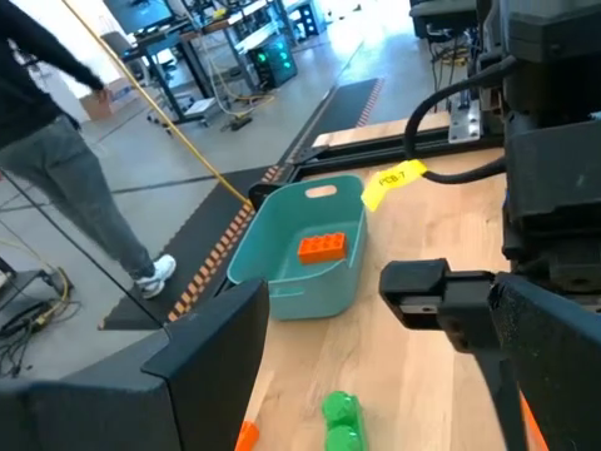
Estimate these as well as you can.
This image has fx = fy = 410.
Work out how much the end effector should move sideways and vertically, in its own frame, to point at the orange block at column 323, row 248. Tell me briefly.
Move 3.7 cm left and 15.7 cm down.
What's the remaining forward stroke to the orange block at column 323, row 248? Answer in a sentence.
Moving straight along its axis, the tool tip reaches the level of the orange block at column 323, row 248 after 41.3 cm.
